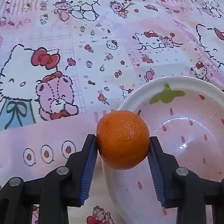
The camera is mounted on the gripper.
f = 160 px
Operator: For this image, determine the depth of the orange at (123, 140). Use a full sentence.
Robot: The orange at (123, 140) sits 9.8cm from the camera.
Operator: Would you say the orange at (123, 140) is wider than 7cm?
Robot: Nope
